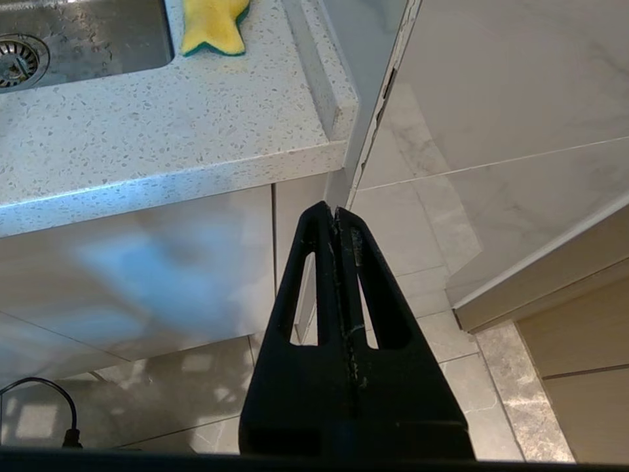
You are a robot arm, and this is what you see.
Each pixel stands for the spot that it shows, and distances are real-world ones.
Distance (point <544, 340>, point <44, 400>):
114 centimeters.
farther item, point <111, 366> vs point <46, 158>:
Point <111, 366>.
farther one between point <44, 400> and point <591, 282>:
Point <44, 400>.
